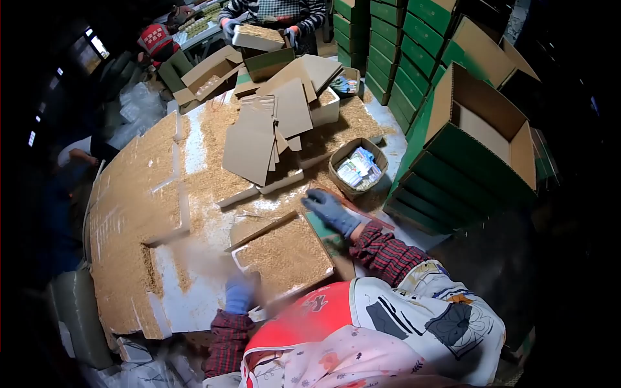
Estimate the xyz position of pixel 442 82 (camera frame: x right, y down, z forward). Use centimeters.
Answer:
(26.4, -21.6, 27.1)

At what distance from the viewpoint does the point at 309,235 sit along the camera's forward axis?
1.791 ft

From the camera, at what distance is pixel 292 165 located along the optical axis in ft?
2.396

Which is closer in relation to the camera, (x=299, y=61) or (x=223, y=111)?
(x=299, y=61)

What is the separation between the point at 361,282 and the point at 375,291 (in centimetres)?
4.2

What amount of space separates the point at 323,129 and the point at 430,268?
0.640 metres

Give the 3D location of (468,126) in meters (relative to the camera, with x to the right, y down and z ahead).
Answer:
(0.339, -0.142, 0.293)

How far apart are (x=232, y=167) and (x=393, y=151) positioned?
68.3 centimetres

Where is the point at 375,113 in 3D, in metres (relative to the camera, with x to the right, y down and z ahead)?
(0.332, -0.388, 0.856)

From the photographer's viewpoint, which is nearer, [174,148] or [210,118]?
[174,148]

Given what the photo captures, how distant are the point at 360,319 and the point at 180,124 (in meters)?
1.216

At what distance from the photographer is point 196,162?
0.876m

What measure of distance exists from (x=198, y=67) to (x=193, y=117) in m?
0.876

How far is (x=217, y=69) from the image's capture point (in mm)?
1437

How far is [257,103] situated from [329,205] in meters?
0.465

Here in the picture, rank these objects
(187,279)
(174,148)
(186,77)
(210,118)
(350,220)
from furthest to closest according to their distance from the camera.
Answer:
(186,77)
(210,118)
(174,148)
(187,279)
(350,220)

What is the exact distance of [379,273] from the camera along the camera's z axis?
408 millimetres

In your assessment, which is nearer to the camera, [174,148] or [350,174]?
[350,174]

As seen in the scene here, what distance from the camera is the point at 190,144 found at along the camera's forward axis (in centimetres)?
91.9

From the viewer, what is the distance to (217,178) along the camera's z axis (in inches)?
29.19

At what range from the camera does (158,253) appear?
743mm

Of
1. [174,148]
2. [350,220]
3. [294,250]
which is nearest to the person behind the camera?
[350,220]

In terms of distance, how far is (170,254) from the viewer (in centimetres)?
74.3
